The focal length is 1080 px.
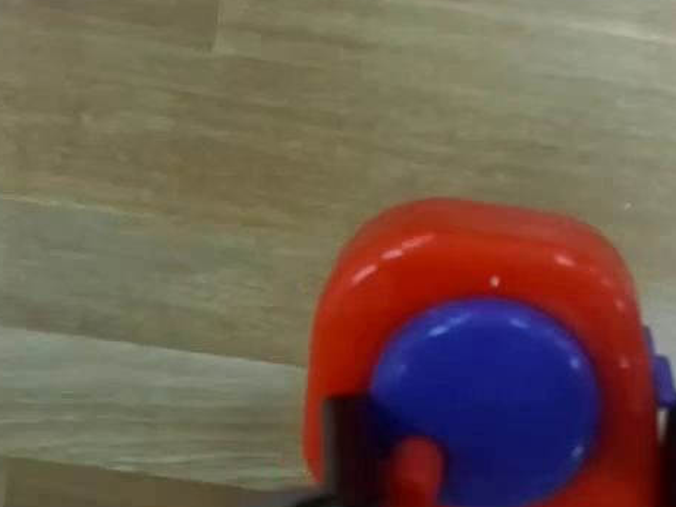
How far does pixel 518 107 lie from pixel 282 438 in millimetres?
85

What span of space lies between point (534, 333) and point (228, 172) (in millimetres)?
90

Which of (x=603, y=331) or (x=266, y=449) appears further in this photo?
(x=266, y=449)

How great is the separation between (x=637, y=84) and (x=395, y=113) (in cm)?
5.1

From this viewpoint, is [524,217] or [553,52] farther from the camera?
[553,52]

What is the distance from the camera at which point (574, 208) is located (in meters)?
0.226

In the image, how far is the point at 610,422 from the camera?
0.540 feet

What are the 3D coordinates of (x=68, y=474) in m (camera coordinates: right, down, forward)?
(-0.057, 0.047, 0.225)

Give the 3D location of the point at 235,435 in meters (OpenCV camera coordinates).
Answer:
(-0.022, 0.039, 0.225)

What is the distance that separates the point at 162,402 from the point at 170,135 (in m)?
0.056

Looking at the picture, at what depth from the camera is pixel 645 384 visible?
165mm

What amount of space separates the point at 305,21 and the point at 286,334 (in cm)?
6.5

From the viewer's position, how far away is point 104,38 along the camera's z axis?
0.744 ft

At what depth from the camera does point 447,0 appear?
0.228m

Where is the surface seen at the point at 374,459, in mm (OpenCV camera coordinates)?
(5, 28, 142)

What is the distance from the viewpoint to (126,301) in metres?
0.225

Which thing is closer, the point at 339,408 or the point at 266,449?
the point at 339,408

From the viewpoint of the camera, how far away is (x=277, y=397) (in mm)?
224

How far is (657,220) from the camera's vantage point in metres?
0.226

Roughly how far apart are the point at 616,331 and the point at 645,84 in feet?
0.272

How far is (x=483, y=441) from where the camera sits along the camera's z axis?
0.162m
